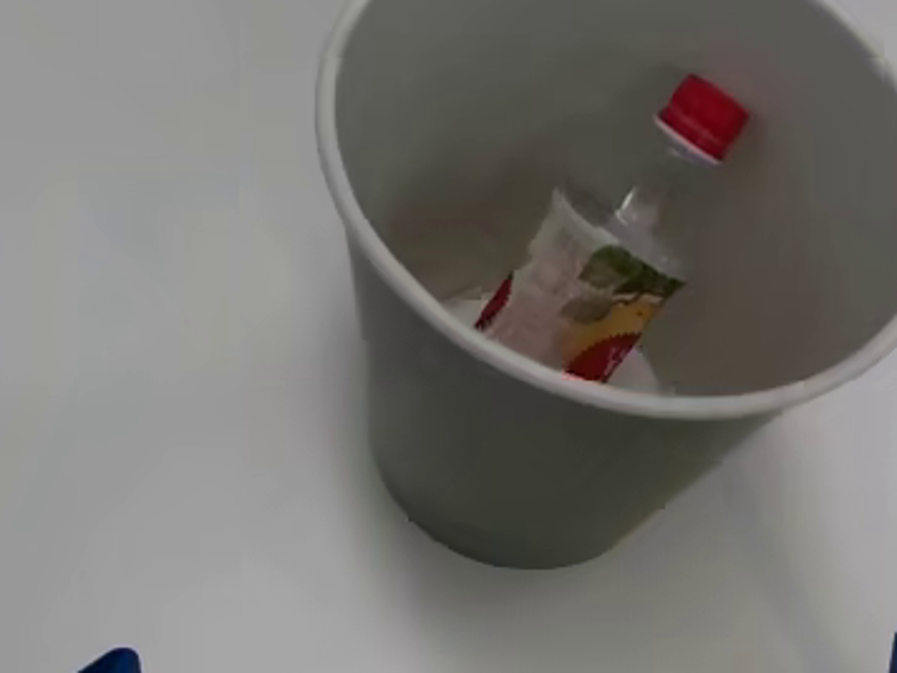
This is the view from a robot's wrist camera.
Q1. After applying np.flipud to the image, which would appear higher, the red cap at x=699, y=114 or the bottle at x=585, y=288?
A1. the bottle

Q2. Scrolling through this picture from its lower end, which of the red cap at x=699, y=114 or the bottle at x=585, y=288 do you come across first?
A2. the bottle

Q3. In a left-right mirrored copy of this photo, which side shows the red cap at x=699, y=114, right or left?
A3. left

